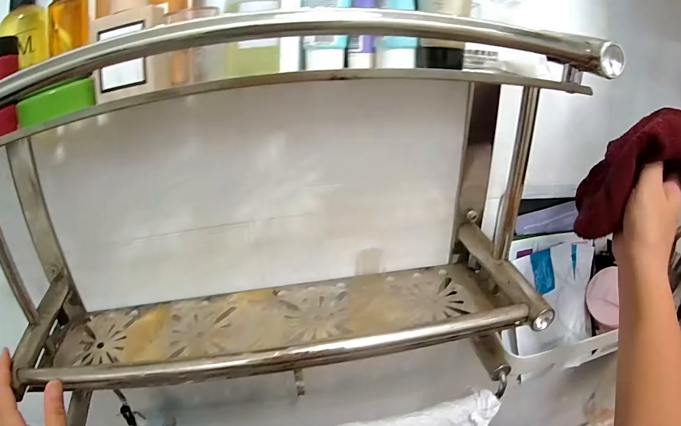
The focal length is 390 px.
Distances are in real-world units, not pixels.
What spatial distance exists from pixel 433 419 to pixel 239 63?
354 millimetres

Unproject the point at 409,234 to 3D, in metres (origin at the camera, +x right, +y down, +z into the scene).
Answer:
(0.071, 0.022, 0.392)

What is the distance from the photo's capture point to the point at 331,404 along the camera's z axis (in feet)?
1.68

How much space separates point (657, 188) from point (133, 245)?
0.46 m

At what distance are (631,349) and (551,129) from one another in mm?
251

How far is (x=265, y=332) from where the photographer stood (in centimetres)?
31.8

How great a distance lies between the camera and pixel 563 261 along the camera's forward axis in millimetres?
394

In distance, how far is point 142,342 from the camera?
307 millimetres

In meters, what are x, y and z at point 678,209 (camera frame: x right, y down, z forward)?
(0.258, -0.015, 0.214)

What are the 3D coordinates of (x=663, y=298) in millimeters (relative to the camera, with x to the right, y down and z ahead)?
(243, 56, 210)

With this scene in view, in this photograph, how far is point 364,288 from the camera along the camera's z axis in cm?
37.2

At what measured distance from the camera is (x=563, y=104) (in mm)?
366

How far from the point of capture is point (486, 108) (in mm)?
356

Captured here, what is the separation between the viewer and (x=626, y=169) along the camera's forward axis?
23.8cm

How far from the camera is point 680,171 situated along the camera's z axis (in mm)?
217
